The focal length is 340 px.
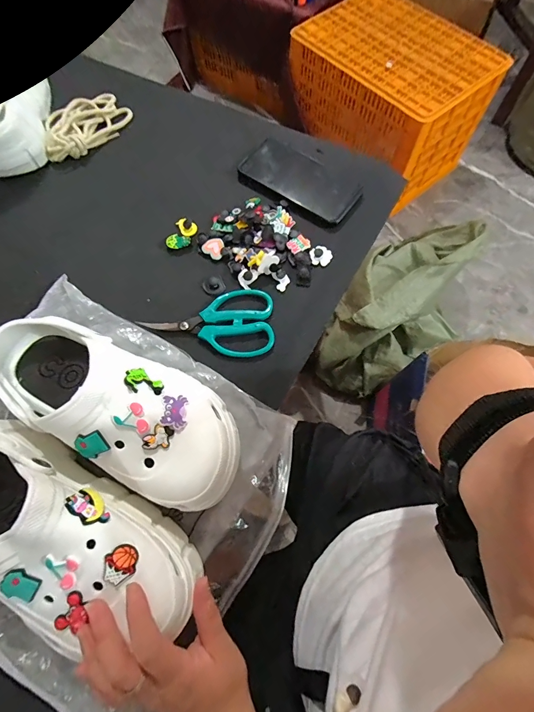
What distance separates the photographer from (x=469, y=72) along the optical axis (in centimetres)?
108.6

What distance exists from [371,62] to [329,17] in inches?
10.81

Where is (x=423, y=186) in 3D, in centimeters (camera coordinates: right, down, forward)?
(63.3, -68.3, 136.5)

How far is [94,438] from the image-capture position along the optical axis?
0.268 m

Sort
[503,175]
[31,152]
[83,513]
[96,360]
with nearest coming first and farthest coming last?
1. [83,513]
2. [96,360]
3. [31,152]
4. [503,175]

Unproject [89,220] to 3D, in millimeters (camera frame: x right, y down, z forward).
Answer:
(-260, -198, 494)

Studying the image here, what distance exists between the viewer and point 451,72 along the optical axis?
1085 mm

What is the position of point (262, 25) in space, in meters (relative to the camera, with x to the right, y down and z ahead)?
(-0.018, -1.264, 1.295)

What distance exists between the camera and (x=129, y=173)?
0.512 m

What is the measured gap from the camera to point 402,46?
1.154 meters

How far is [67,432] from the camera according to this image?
0.885 ft

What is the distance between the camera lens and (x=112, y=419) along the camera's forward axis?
26.9cm

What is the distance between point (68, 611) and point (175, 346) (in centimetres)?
24.2

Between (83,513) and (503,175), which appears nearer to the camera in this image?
(83,513)

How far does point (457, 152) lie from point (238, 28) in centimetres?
101.0

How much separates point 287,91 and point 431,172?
70.6cm

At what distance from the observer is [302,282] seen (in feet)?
1.346

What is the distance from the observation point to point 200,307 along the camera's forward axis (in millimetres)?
407

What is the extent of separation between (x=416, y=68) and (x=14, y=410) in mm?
1458

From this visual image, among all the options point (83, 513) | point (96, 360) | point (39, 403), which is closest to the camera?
point (83, 513)

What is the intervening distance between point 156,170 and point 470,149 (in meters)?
1.522

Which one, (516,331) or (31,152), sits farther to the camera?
(516,331)

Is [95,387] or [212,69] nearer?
[95,387]
